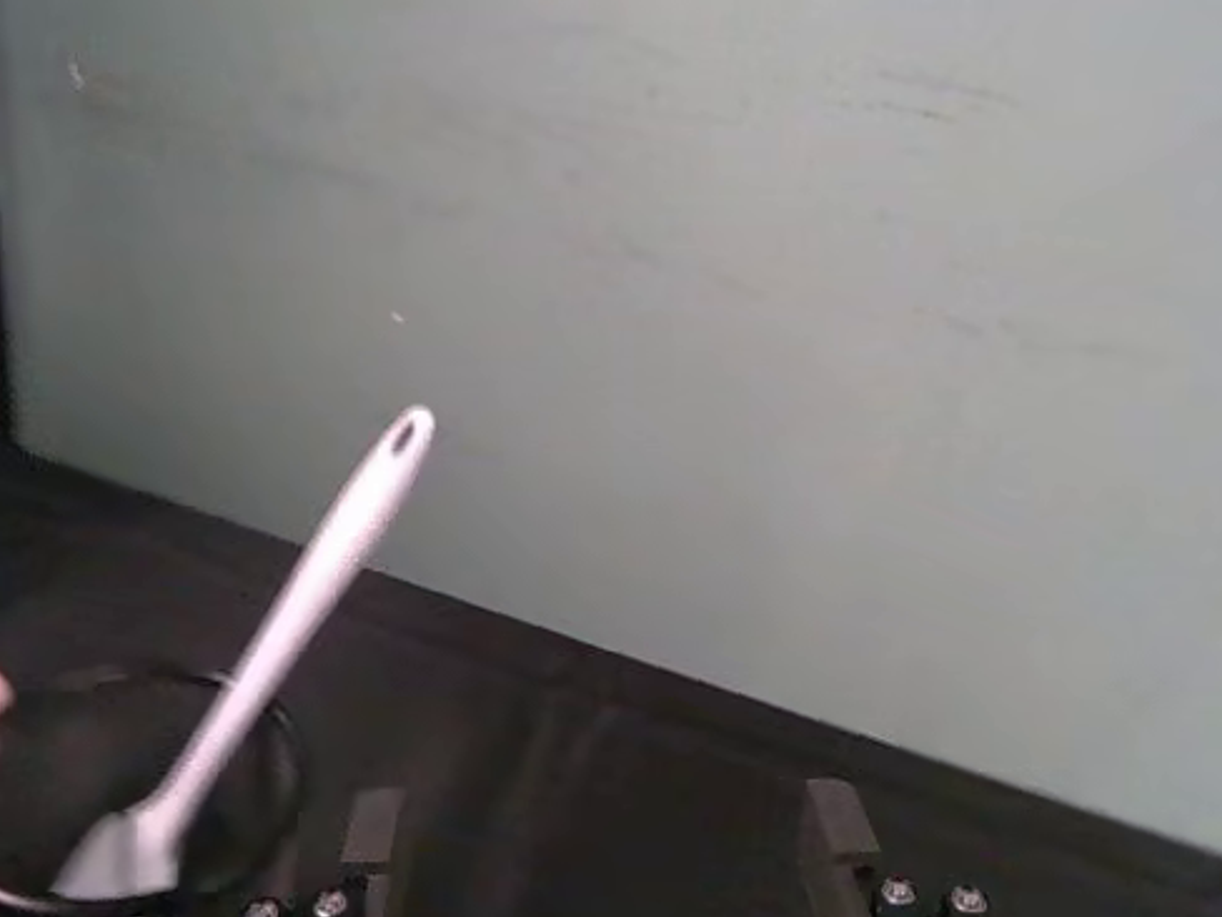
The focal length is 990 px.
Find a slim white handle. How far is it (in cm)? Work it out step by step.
Location: (374, 494)
Endpoints: (155, 834), (427, 410)
Size in pixels = √((427 - 155)² + (834 - 410)²) = 504 px
True size ≈ 14.2 cm
Distance = focal length × true size / size in pixels = 990 × 14.2 / 504 = 27.9 cm
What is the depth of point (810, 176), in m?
0.678
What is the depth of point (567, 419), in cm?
80.2
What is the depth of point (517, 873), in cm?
37.2
